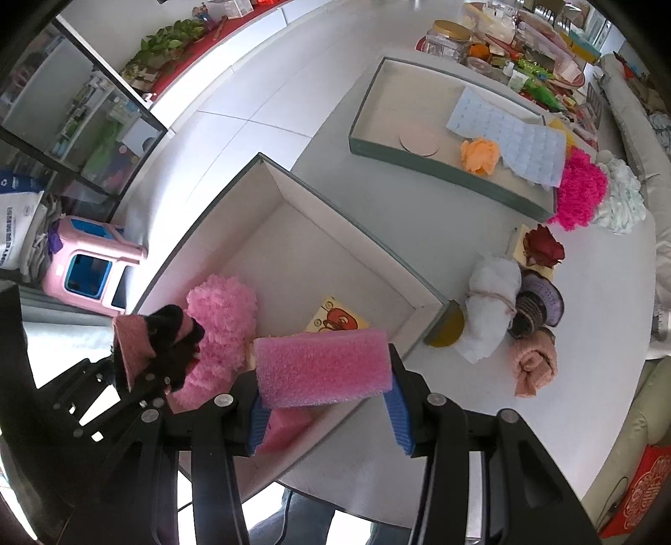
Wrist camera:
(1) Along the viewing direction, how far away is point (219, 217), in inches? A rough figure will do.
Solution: ~9 in
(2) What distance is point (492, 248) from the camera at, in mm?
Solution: ~276 mm
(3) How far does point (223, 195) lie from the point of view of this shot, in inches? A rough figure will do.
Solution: ~8 in
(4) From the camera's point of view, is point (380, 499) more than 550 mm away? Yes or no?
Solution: No
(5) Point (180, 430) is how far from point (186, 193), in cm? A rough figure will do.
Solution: ~122 cm
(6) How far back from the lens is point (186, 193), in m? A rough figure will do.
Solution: ~1.00 m
